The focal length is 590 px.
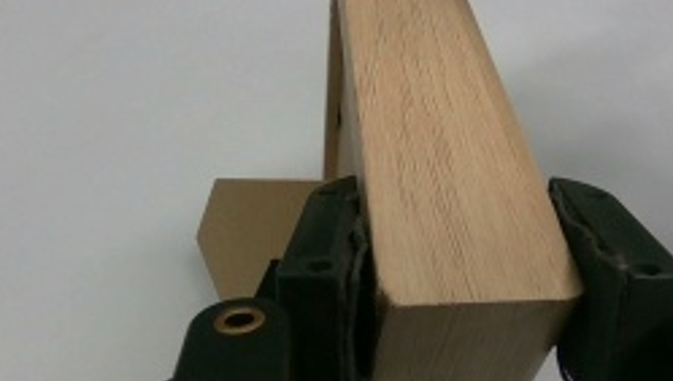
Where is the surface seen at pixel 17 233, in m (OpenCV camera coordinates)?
(-0.118, 0.016, 0.232)

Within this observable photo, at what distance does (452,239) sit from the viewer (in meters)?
0.070

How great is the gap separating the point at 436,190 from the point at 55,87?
0.885 feet

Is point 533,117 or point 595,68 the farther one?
point 595,68

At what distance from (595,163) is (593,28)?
0.130m

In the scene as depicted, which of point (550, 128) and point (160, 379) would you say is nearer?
point (160, 379)

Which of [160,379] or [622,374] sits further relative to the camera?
[160,379]

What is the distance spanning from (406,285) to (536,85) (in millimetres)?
272

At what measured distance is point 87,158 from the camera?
0.860 ft

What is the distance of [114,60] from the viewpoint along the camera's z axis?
1.033ft

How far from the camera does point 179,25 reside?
34.1cm

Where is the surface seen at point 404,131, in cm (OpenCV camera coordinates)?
(1.0, -0.9, 8.4)

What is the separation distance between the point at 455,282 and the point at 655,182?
233 mm

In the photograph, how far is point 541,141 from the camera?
27.5cm

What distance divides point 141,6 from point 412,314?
0.335 metres

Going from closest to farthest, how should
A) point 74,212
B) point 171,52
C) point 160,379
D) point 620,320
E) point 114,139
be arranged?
point 620,320 < point 160,379 < point 74,212 < point 114,139 < point 171,52

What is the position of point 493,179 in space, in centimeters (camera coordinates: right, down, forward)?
(2.1, -0.1, 7.8)

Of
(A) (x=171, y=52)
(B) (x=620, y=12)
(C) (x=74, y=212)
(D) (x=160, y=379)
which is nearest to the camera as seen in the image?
(D) (x=160, y=379)

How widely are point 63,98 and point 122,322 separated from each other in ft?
0.441

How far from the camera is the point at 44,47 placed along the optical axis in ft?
1.058

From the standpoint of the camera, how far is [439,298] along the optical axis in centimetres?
6.4

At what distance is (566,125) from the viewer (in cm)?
28.4

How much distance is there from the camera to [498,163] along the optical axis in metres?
0.080
